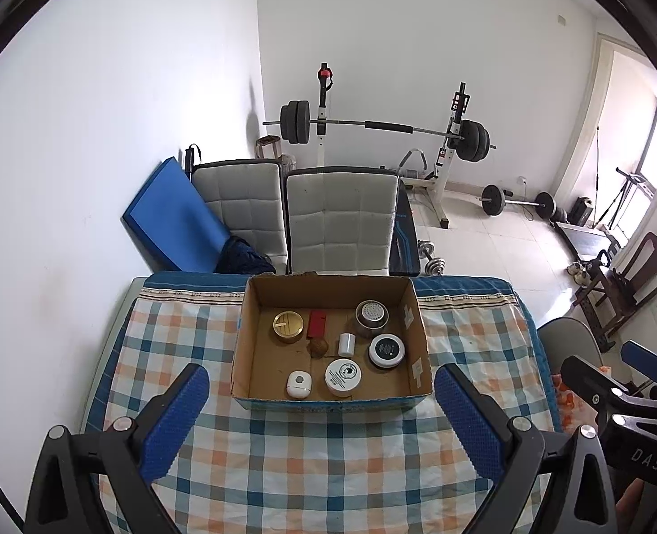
What is the depth value of the tabletop @ column 319, row 487?
A) 766 millimeters
B) 365 millimeters
C) 252 millimeters
D) 528 millimeters
=> B) 365 millimeters
From where the camera stands, is the spot at pixel column 451, row 354 or the spot at pixel column 236, row 106 closer?
A) the spot at pixel column 451, row 354
B) the spot at pixel column 236, row 106
=> A) the spot at pixel column 451, row 354
How far is the spot at pixel column 236, row 106 from the tabletop @ column 319, row 487?
A) 3574 millimeters
B) 1794 millimeters
C) 2532 millimeters
D) 5045 millimeters
=> B) 1794 millimeters
Give me the depth of the spot at pixel column 120, row 157.
A) 172 millimeters
B) 575 millimeters
C) 94 millimeters
D) 315 millimeters
=> B) 575 millimeters
is the spot at pixel column 529, row 117 further away than 800 millimeters from cam
A) No
B) Yes
=> B) Yes
